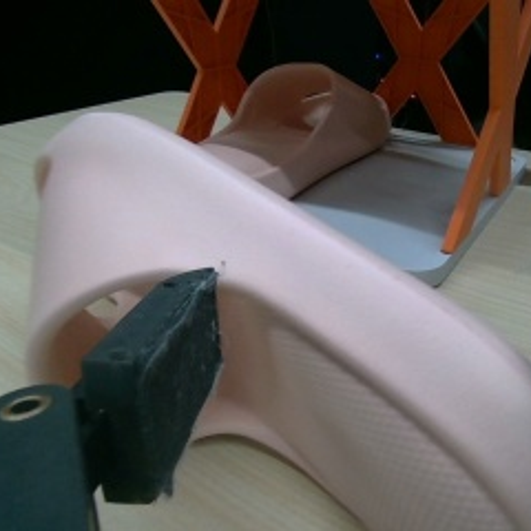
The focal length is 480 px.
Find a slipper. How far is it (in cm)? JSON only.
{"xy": [290, 138], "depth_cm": 38.3}
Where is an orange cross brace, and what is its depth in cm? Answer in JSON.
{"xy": [213, 40], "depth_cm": 38.1}
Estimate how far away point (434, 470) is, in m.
0.088
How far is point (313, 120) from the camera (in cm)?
45.6
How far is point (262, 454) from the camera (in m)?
0.175
